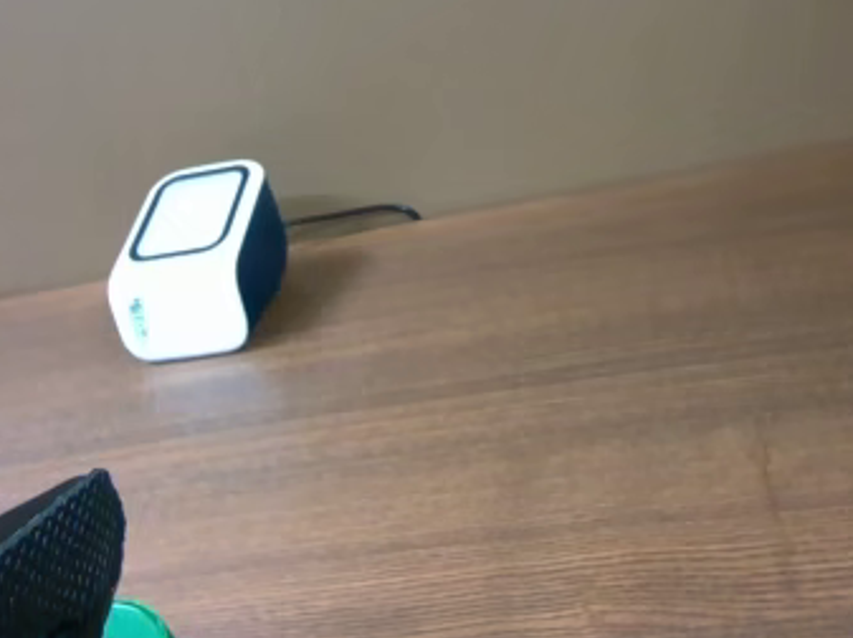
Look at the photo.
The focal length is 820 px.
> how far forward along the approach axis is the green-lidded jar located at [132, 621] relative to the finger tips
About 9.1 cm.
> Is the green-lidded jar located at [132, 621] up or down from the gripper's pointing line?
Down.
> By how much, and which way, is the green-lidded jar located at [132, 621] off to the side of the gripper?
Left: 11.0 cm.
